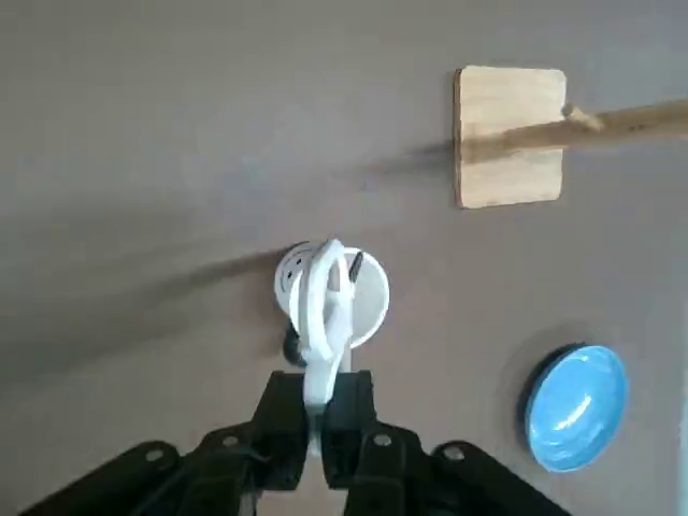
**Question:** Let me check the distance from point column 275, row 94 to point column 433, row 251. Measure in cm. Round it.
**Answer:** 25 centimetres

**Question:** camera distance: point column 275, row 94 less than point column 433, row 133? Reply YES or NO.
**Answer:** YES

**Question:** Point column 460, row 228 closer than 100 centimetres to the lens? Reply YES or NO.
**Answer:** YES

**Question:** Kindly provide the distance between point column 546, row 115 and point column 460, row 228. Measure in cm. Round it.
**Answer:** 18 centimetres

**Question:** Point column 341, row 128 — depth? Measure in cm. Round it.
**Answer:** 43 centimetres

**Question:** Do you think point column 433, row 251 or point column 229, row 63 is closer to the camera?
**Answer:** point column 229, row 63

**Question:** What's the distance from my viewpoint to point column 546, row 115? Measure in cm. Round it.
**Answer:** 51 centimetres

